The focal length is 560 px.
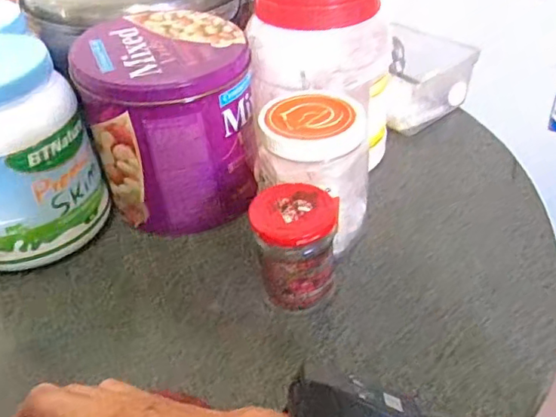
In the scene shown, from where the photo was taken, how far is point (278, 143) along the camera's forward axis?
438mm

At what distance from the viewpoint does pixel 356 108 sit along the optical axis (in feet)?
1.485

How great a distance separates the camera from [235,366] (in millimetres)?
427

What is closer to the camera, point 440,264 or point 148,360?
point 148,360

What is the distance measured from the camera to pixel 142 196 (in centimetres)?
51.3

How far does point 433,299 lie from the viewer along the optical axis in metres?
0.453

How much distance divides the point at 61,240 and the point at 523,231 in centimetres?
41.6

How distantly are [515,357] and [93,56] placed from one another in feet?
1.352

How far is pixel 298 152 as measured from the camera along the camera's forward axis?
1.451 feet

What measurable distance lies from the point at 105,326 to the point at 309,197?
0.197 meters

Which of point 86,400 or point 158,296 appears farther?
point 158,296

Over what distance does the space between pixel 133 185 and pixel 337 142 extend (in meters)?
0.188

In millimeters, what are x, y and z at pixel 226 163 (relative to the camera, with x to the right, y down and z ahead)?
(-46, -41, 507)

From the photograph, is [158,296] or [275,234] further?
[158,296]

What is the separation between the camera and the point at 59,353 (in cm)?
44.4

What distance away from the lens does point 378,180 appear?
59.9cm

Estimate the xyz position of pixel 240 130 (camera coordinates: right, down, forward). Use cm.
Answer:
(-3.3, -6.9, 50.4)

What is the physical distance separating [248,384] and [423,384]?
0.128 metres

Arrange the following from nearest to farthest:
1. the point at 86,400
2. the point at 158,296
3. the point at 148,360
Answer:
1. the point at 86,400
2. the point at 148,360
3. the point at 158,296

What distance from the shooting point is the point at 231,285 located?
48.1 centimetres

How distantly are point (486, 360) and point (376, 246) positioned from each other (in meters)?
0.142

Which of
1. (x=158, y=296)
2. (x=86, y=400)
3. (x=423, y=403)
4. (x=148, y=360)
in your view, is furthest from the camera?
(x=158, y=296)

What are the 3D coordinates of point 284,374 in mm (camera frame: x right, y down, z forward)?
(5, 124, 417)
